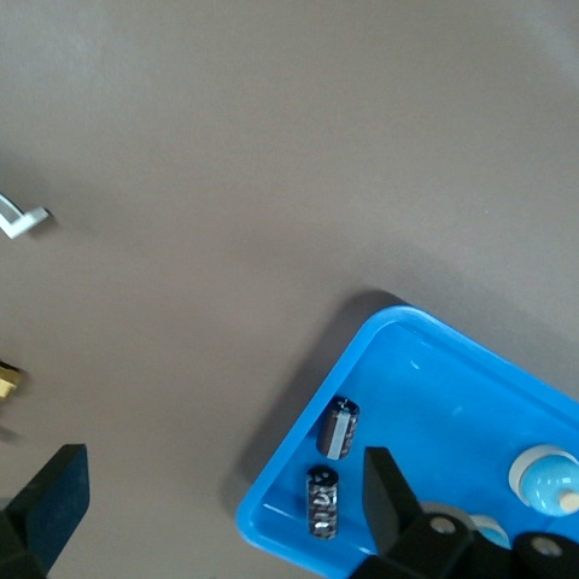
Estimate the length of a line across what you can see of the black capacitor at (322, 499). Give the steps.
Actual size ≈ 6.6 cm
Edges: (322, 466), (322, 538)
Size in pixels = 538 - 466 = 72 px
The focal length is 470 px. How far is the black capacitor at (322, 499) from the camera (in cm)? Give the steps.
Depth = focal length · actual size / size in pixels = 470 · 6.6 / 72 = 43.1 cm
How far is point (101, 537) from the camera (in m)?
0.453
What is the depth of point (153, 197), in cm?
36.6
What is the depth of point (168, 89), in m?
0.345
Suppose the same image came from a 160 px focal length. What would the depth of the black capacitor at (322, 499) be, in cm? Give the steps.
Depth = focal length · actual size / size in pixels = 160 · 6.6 / 72 = 14.7 cm
